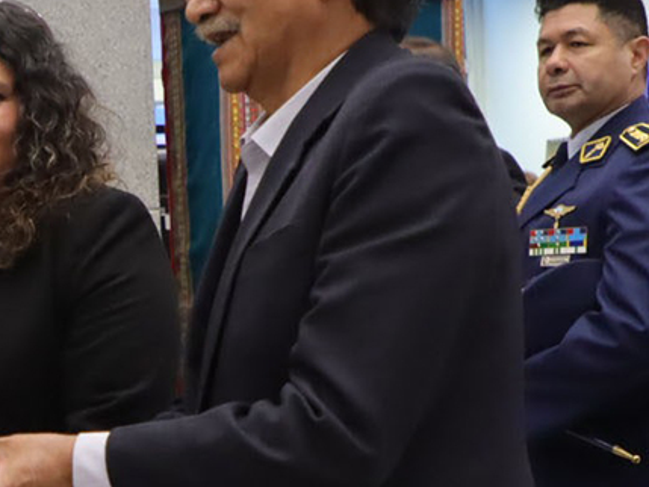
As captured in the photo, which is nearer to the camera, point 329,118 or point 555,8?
point 329,118

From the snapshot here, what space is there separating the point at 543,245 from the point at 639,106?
331 millimetres

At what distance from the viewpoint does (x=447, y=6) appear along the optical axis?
4713 millimetres

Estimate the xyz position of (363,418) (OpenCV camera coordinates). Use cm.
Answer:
(3, 14, 136)

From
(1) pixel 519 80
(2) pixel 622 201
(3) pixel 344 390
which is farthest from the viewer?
(1) pixel 519 80

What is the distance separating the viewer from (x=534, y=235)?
10.9 feet

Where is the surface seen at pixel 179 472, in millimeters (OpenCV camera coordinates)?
(-116, 185, 1391)

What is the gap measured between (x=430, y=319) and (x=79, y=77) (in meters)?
1.00

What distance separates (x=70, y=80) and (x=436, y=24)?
2.61m

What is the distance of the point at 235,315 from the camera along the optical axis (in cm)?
149

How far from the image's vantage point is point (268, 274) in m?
1.45

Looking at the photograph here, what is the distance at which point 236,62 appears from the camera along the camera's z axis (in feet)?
5.19

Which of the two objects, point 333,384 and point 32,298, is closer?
point 333,384

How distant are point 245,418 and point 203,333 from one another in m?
0.20

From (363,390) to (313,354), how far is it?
5 cm

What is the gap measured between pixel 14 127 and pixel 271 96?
0.65 meters

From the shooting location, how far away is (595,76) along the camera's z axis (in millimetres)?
3385

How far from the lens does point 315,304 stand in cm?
141

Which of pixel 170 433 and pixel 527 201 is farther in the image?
pixel 527 201

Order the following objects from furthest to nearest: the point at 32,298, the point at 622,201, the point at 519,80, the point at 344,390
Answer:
the point at 519,80, the point at 622,201, the point at 32,298, the point at 344,390

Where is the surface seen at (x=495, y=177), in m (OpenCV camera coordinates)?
(0.14, -0.05, 1.46)

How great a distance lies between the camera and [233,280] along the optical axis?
1513mm

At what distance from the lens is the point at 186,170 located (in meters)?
4.39
